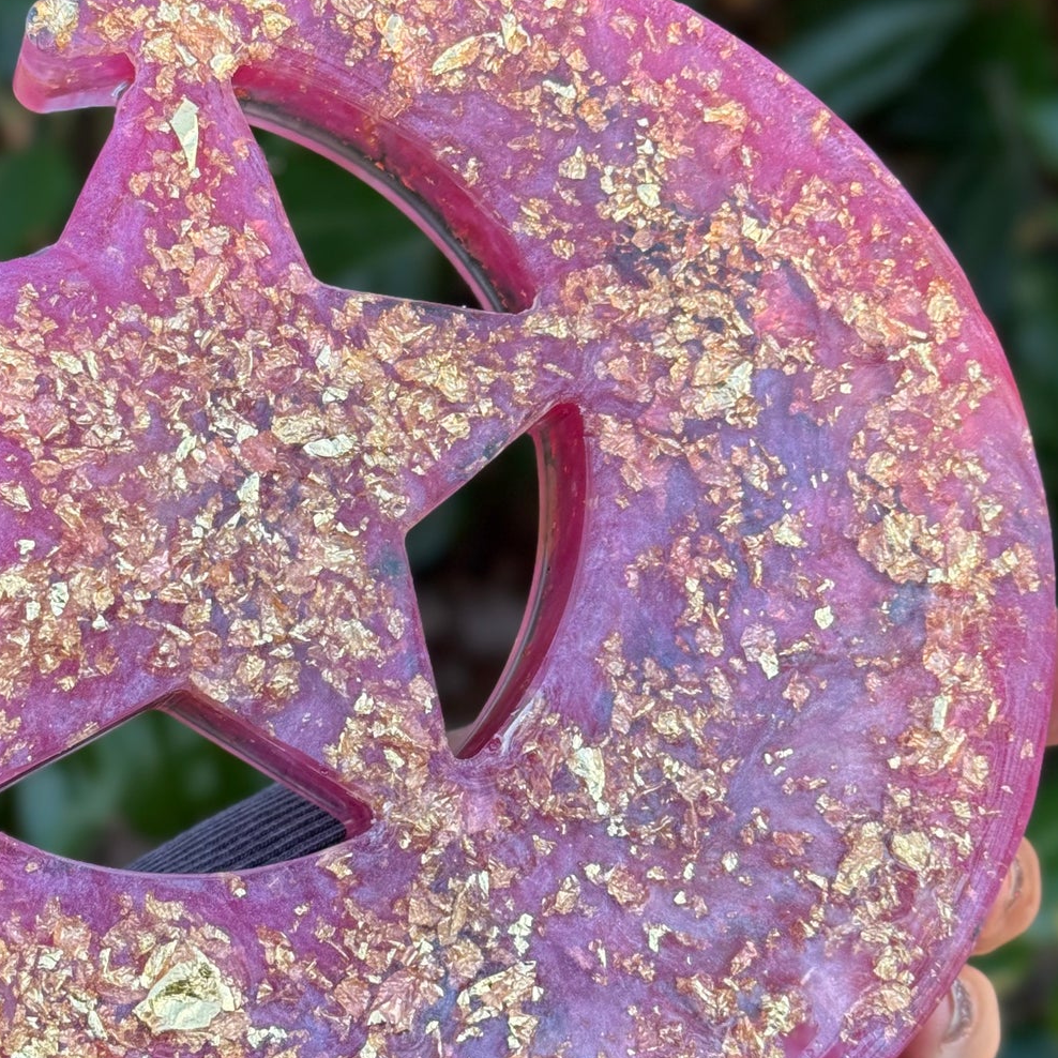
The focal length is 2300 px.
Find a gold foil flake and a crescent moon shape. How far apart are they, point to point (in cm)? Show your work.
Gold foil flake: pixel (183, 991), depth ≈ 25.2 cm
Crescent moon shape: pixel (263, 602), depth ≈ 25.9 cm
Difference across the image ≈ 4.3 cm
Depth difference = 25.9 - 25.2 = 0.7 cm
Straight-line distance = √(difference across the image² + depth difference²) = √(4.3² + 0.7²) = 4.4 cm
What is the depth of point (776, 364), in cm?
27.1
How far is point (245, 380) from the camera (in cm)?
26.0
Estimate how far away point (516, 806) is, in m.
0.263
